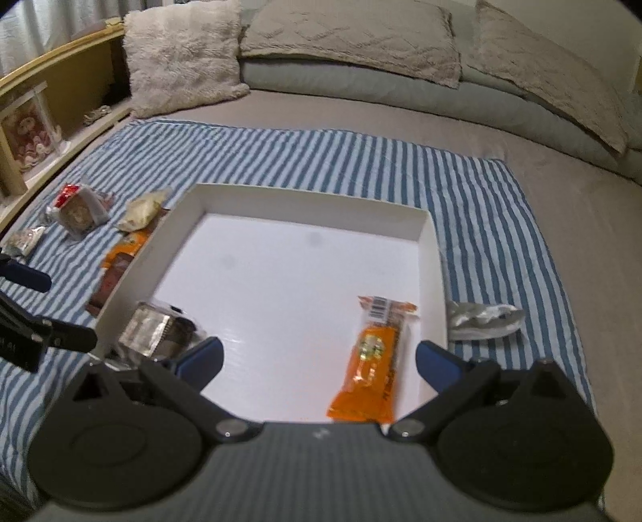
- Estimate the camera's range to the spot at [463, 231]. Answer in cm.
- It's about 39.9 cm away.
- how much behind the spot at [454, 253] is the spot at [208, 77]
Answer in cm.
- Looks like 30.8 cm.
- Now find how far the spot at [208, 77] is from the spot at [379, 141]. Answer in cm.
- Roughly 54.5 cm.
